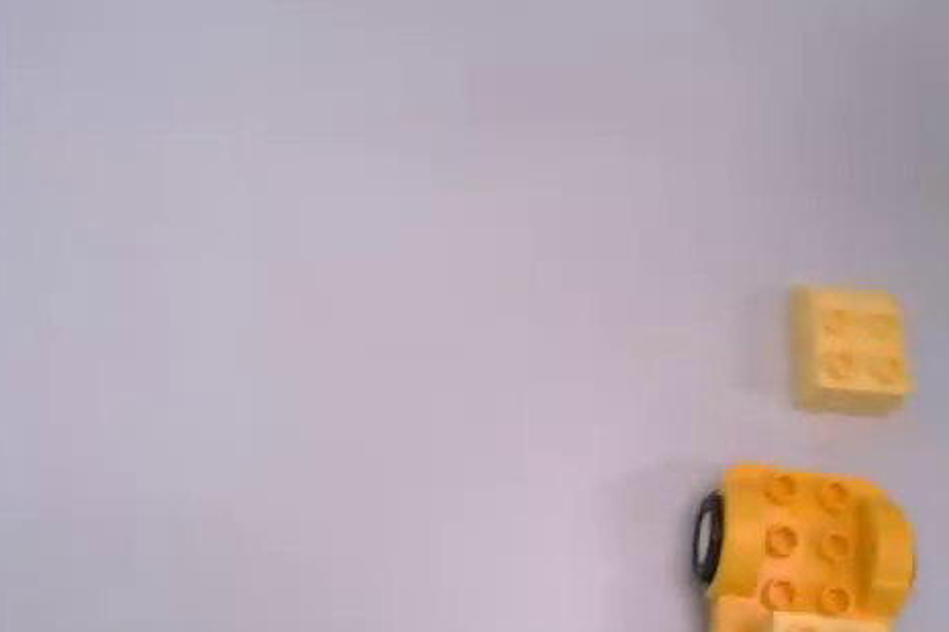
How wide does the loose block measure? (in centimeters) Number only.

3.8

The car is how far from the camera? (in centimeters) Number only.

22.9

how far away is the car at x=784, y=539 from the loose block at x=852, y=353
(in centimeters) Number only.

7.2

